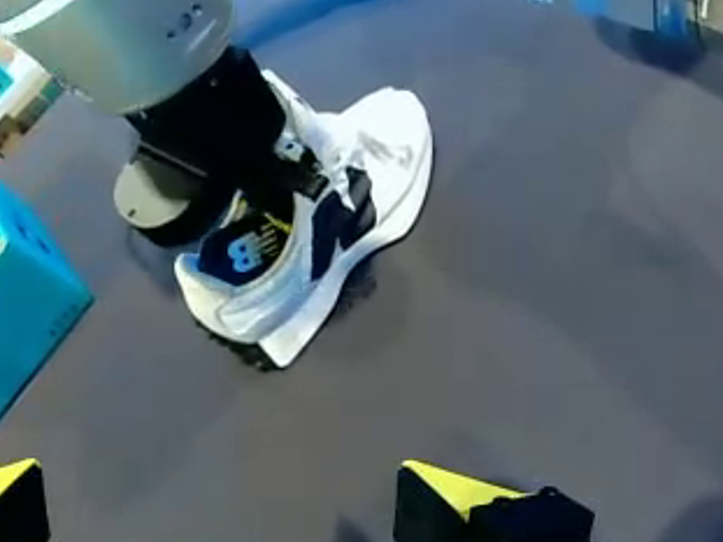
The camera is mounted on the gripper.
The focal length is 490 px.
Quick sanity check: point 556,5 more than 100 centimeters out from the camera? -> no
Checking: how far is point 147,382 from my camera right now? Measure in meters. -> 0.442 meters
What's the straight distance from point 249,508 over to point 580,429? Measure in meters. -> 0.257 meters
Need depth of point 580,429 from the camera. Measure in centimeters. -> 31.2 centimeters
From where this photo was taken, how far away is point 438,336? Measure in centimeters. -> 38.2 centimeters
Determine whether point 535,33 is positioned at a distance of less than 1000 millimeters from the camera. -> yes
